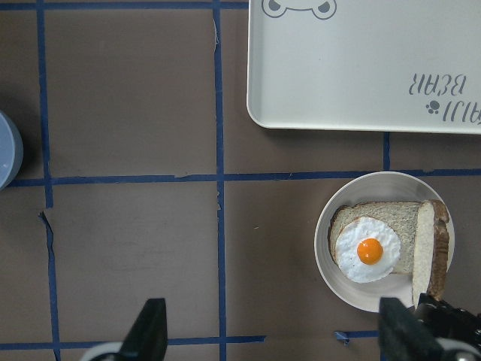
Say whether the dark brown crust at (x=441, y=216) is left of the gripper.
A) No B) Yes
A

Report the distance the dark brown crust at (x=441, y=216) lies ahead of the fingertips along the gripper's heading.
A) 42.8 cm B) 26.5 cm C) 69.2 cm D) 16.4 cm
B

